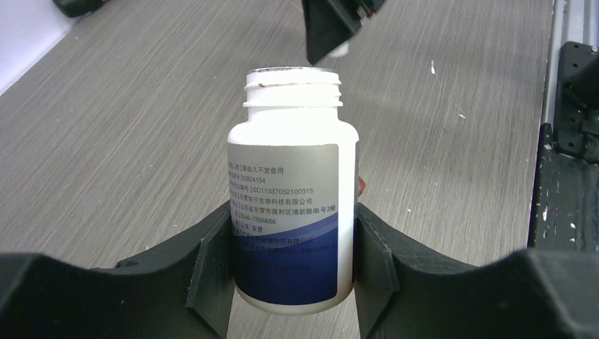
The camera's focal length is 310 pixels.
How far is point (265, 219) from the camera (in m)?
0.102
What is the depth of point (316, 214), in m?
0.102
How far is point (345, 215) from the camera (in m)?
0.108
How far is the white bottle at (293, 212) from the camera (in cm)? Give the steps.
Real size ≈ 8.4 cm
Edges: (293, 67), (293, 314)
Apparent size = 314 − 67 = 247 px
Distance = focal length × real size / apparent size = 310 × 8.4 / 247 = 10.5 cm
